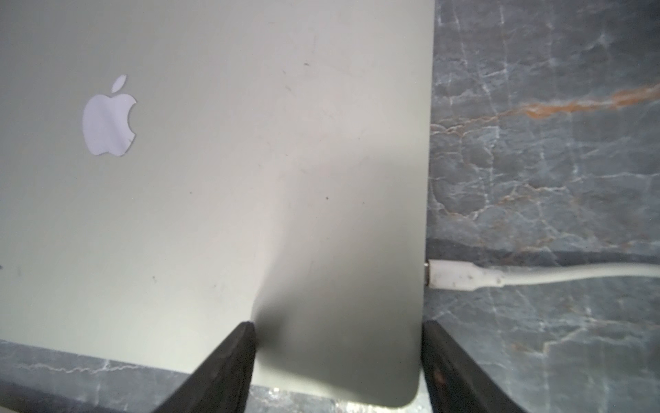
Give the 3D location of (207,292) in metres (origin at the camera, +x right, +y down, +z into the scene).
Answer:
(-0.056, 0.038, 0.103)

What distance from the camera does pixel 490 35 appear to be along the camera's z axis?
105mm

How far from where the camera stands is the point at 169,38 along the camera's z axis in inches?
4.56

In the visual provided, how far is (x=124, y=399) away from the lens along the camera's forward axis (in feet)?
0.397

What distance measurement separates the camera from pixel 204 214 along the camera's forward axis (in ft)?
0.348

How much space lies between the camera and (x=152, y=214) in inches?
4.36

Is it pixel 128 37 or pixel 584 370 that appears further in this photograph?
pixel 128 37

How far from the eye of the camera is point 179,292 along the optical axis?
0.106 m

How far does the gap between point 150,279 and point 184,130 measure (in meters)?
0.068

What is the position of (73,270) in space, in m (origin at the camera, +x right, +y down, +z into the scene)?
(-0.131, 0.032, 0.117)

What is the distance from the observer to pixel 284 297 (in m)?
0.098

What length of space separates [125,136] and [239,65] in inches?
2.67

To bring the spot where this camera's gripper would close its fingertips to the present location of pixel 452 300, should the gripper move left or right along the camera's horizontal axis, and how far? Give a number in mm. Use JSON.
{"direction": "right", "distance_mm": 54}

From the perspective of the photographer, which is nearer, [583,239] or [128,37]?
[583,239]

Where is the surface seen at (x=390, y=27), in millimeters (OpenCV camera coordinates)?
(26, -71, 100)

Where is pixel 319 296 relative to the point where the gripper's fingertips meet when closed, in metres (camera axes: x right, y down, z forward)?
(-0.005, -0.014, 0.000)

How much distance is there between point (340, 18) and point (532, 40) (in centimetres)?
8.6

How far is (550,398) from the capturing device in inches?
3.77

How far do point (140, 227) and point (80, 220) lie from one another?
36mm

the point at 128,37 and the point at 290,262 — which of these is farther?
the point at 128,37

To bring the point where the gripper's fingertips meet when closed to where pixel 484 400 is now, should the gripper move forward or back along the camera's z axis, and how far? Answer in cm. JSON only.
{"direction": "back", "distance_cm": 3.7}

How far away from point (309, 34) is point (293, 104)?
31mm

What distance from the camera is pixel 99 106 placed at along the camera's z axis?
120mm

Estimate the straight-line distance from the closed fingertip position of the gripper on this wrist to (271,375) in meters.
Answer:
0.030

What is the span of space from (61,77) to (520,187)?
0.239 meters
